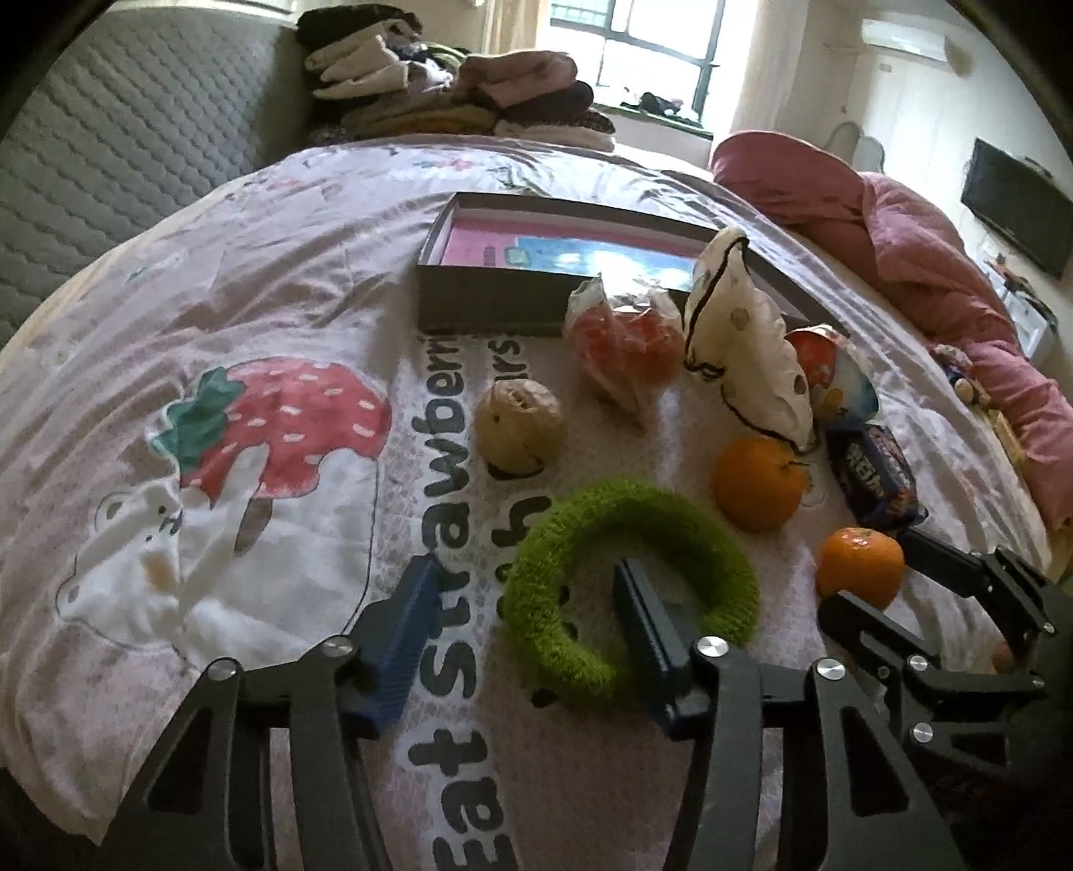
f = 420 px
[INFO] the beige twine ball at [520, 425] width estimate: 3.2cm
[INFO] the bedsheet at [236, 437] vs the pink quilt at [788, 179] closest: the bedsheet
